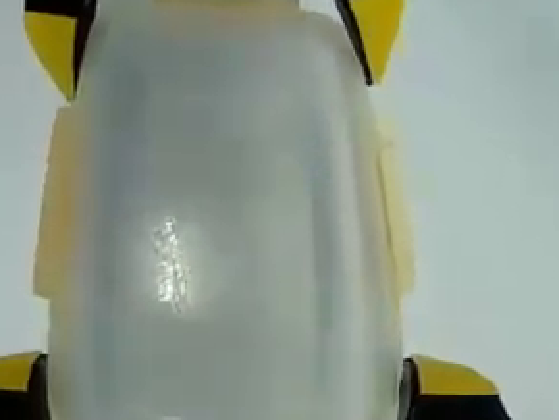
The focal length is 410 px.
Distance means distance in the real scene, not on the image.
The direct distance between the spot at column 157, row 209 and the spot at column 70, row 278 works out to 0.044 meters.
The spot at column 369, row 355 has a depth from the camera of 0.151 meters.
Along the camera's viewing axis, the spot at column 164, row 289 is 0.145 meters out.
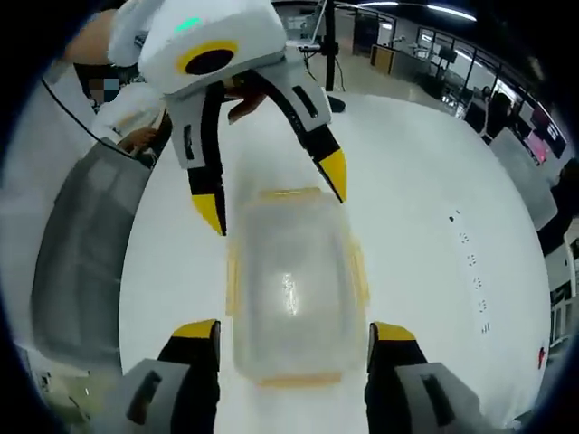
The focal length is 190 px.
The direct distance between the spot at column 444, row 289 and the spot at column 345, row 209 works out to 0.199 meters.
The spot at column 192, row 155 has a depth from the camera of 0.131 meters.
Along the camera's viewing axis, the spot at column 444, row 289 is 0.202 meters out.
